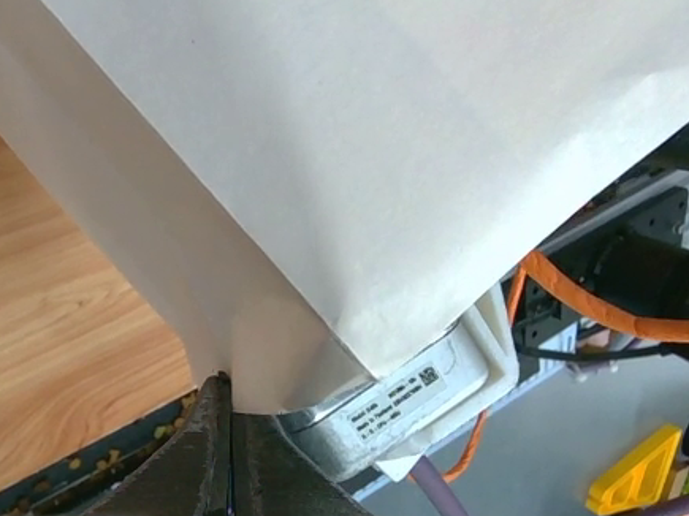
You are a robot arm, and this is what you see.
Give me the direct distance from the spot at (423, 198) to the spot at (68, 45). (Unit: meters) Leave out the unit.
0.062
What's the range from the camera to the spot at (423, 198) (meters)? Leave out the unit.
0.114
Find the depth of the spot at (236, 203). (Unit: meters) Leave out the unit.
0.109
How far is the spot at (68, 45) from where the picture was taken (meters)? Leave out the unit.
0.107
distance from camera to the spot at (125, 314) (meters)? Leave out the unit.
0.341
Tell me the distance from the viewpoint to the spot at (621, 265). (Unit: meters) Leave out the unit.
0.518
